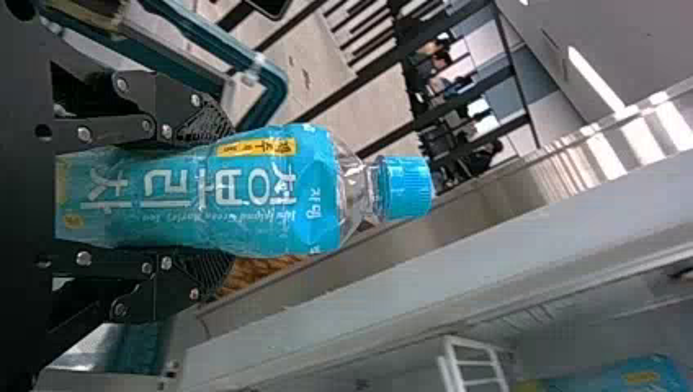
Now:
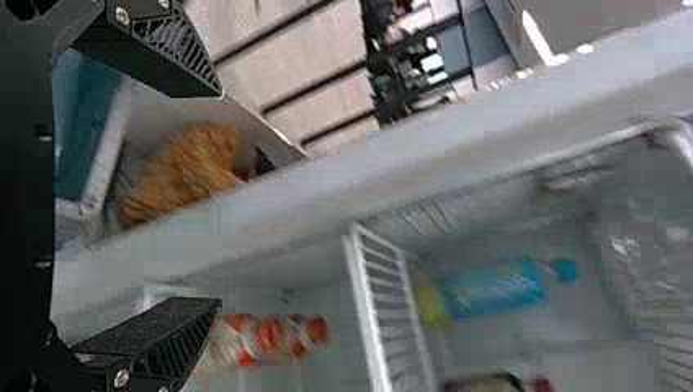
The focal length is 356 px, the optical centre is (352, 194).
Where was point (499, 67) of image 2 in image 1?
[551, 104]
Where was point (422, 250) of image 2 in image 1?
[512, 339]
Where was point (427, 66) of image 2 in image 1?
[472, 111]
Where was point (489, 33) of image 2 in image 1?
[534, 73]
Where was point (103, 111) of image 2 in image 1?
hidden
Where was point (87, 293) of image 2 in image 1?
out of view
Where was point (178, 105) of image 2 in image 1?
hidden
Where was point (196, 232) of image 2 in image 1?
[271, 350]
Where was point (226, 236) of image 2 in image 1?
[302, 353]
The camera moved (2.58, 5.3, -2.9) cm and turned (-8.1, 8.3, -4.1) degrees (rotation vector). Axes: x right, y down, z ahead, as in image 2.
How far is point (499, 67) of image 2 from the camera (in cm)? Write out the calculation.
Match in image 1: (551, 104)
Lens distortion: small
With the camera's turn undone = (551, 104) rotated by (8.1, -8.3, 4.1) degrees = (502, 69)
Shift in x = 502 - 499 = 3 px, too small to triangulate
Depth by eye ~ 576.5 cm
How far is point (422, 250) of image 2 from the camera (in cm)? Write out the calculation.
Match in image 1: (512, 339)
Lens distortion: small
With the camera's turn undone = (512, 339) rotated by (8.1, -8.3, 4.1) degrees = (440, 286)
Shift in y = 286 - 250 = 36 px
Pixels from centre = 286 - 194 = 92 px
Depth = (focal length * move down - pixels from centre * move ahead) / shift = (356 * 5.3 - 92 * (-2.9)) / 36 = (1886.8 - (-266.8)) / 36 = 2153.6 / 36 = 59.8 cm
